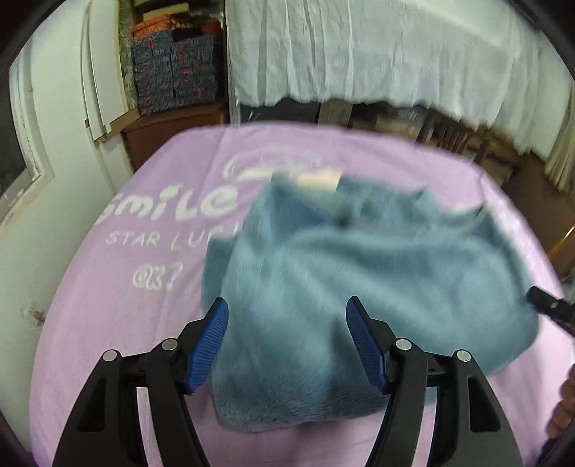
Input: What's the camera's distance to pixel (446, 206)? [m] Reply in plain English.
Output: The camera sees pixel (446, 206) at a depth of 0.312 m.
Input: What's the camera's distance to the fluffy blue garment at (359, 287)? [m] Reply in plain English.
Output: The camera sees the fluffy blue garment at (359, 287) at a depth of 0.150 m.
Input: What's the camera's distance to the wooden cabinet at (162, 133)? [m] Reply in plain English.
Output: The camera sees the wooden cabinet at (162, 133) at a depth of 0.920 m.
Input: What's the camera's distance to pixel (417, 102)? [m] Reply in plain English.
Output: The camera sees pixel (417, 102) at a depth of 0.791 m.
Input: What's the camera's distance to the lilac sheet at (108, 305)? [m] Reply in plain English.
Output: The camera sees the lilac sheet at (108, 305) at a depth of 0.166 m.
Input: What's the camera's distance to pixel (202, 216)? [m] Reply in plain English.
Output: The camera sees pixel (202, 216) at a depth of 0.260 m.
